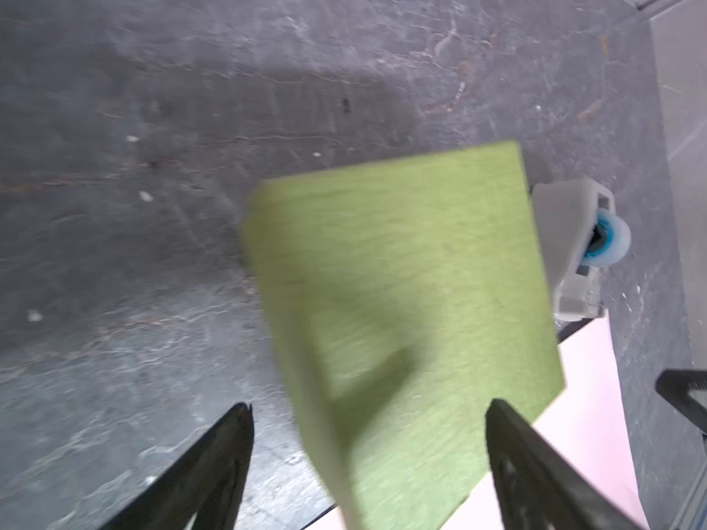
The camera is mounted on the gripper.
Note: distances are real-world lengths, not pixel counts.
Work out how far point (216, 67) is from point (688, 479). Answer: I'd say 80.1 centimeters.
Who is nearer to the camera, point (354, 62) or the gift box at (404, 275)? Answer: Looks like the gift box at (404, 275).
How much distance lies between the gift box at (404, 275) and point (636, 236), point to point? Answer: I get 47.1 centimeters.
